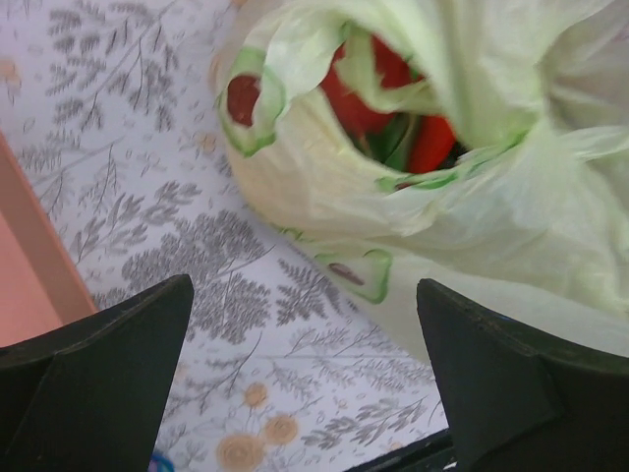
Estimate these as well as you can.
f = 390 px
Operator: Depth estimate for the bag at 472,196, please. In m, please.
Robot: 0.156
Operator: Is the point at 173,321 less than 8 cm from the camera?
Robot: no
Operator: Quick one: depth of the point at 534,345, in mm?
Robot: 82
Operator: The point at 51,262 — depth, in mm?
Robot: 271
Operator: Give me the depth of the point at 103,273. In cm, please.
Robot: 29.1
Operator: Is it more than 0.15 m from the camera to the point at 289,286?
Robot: yes
